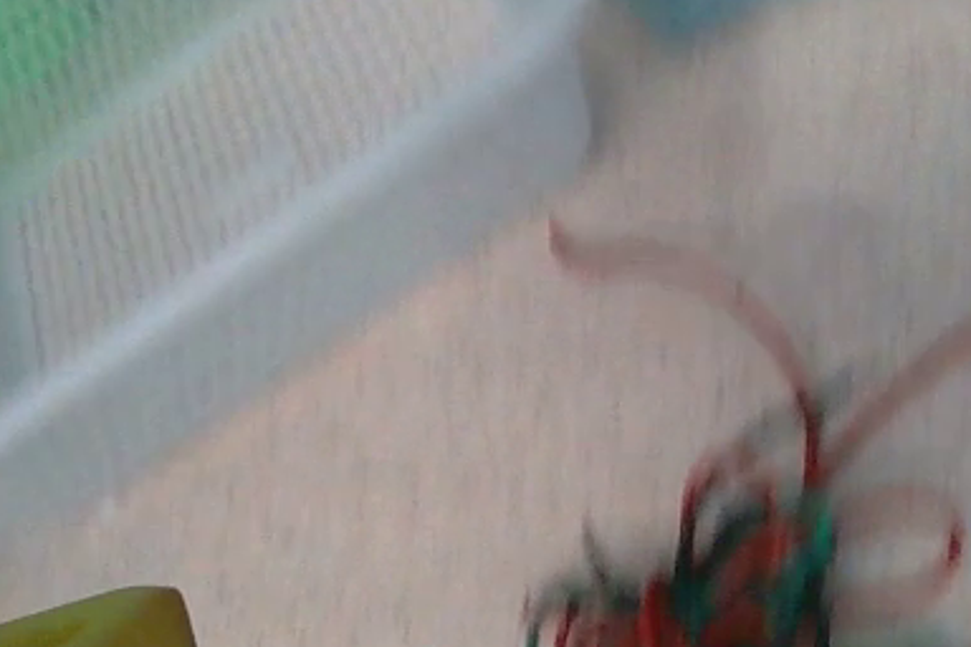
To avoid the white perforated plastic basket at <233, 69>, does the gripper go right or left?

Right.

Would the fingertips end up short of the white perforated plastic basket at <233, 69> if the gripper moved forward exactly 20 centimetres? Return a boolean.

True

